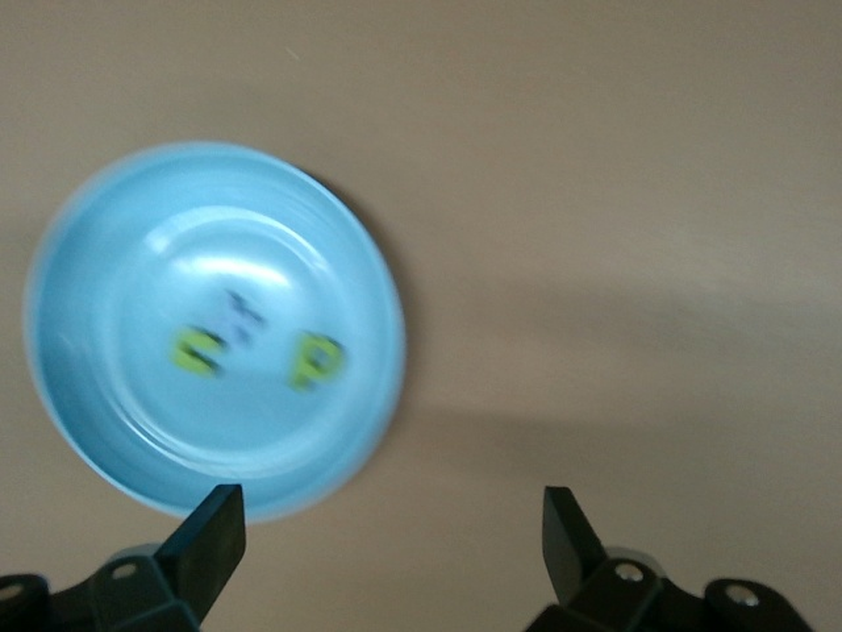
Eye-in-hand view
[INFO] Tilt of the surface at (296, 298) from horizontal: 2 deg
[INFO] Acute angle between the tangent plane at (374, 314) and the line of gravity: 52 deg
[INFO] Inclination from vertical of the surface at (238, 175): 53 deg
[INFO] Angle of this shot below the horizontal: 84 deg
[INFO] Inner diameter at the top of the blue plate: 8 in
